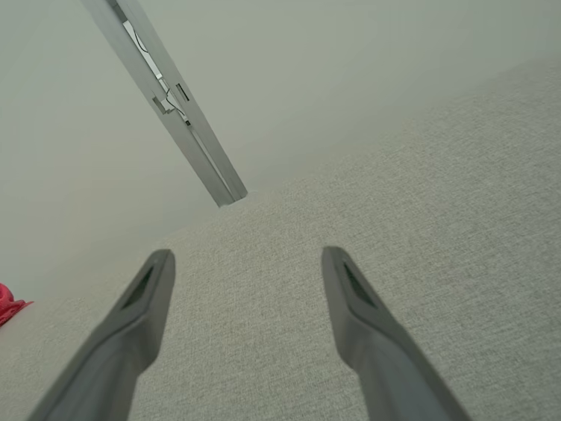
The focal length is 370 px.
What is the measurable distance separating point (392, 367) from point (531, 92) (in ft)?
1.348

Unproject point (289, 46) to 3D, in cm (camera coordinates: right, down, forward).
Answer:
(1.4, -28.9, 67.0)

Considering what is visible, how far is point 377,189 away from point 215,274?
171 mm

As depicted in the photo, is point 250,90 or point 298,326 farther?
point 250,90

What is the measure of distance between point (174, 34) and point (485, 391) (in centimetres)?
66.9

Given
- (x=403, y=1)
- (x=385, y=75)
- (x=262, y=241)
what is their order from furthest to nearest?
(x=385, y=75)
(x=403, y=1)
(x=262, y=241)

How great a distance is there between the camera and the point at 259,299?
0.958 ft

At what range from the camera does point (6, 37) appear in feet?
2.000

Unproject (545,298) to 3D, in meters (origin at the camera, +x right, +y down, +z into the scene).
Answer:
(0.141, 0.047, 0.209)

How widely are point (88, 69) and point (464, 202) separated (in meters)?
0.659

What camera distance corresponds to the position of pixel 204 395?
0.240 m

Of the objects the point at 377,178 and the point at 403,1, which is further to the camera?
the point at 403,1

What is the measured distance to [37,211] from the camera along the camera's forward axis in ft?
2.539

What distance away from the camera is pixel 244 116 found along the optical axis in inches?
28.42

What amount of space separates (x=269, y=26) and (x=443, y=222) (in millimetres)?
511

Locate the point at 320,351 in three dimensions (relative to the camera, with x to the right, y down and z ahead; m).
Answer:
(0.025, 0.090, 0.234)

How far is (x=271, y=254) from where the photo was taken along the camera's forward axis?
33.5 cm

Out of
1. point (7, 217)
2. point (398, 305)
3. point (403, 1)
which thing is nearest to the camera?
point (398, 305)

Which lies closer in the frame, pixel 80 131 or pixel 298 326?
pixel 298 326

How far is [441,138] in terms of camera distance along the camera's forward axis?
38.6cm

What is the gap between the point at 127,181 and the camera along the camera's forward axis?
76.2cm

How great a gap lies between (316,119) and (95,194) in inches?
19.54

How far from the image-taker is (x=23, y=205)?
0.763 m
